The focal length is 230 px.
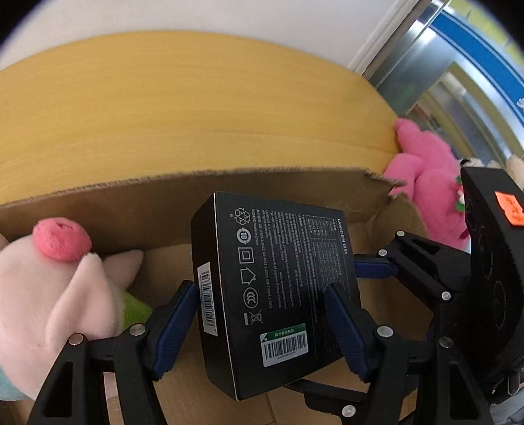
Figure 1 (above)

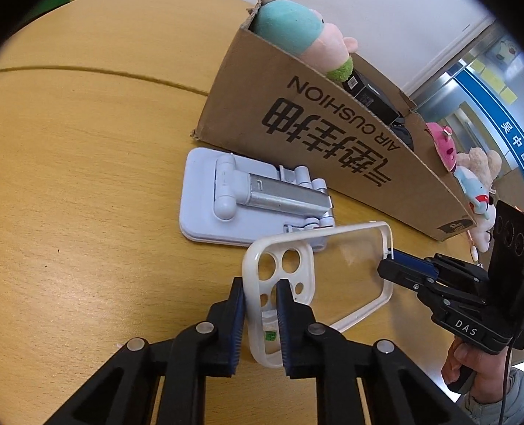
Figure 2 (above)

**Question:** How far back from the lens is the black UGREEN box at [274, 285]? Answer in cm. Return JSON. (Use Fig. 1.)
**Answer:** {"value_cm": 9.7}

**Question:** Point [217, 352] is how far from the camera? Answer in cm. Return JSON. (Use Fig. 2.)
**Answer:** {"value_cm": 6.3}

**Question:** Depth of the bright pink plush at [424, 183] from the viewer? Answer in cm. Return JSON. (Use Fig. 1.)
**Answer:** {"value_cm": 28.6}

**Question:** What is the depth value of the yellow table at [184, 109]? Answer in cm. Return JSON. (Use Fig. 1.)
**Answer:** {"value_cm": 24.9}

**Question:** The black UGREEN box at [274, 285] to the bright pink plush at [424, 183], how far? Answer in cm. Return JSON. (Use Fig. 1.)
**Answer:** {"value_cm": 32.3}

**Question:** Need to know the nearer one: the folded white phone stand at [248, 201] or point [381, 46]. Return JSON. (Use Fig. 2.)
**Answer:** {"value": "folded white phone stand at [248, 201]"}

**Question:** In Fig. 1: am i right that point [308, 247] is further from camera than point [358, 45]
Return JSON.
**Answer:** {"value": false}

